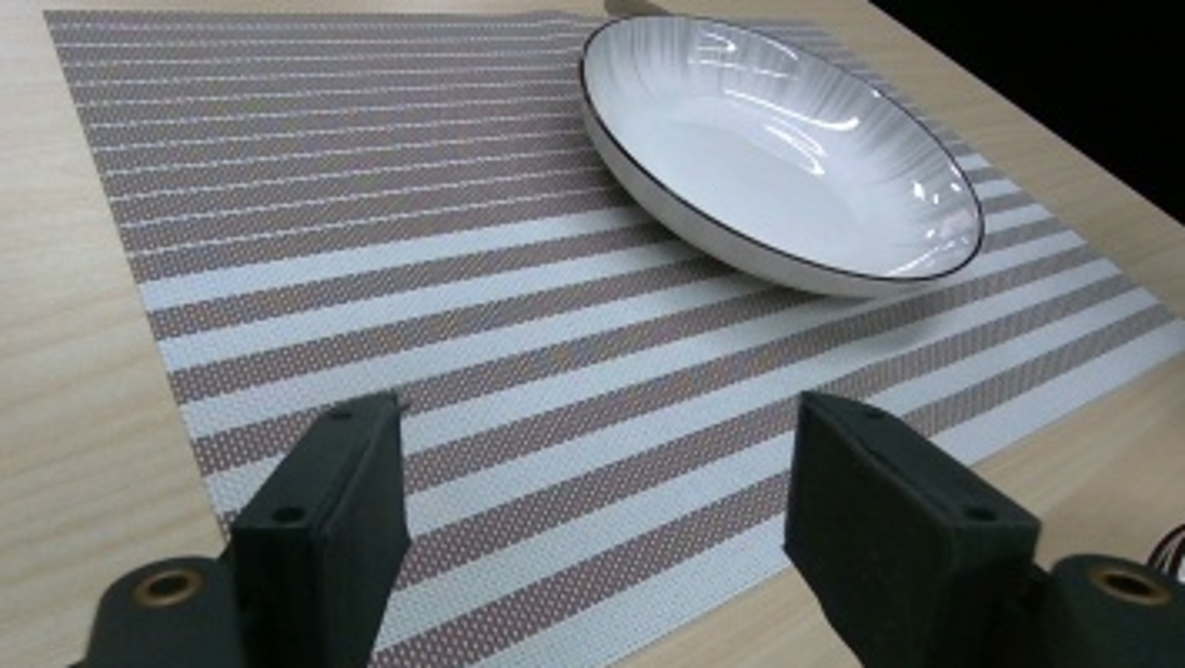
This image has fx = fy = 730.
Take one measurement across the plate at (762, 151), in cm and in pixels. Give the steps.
Real size ≈ 17.3 cm
Edge pixels: (583, 65), (971, 259)
Size in pixels = √((971 - 583)² + (259 - 65)²) = 434 px
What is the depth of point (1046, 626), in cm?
6.4
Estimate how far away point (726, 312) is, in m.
0.27
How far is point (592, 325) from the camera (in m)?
0.25
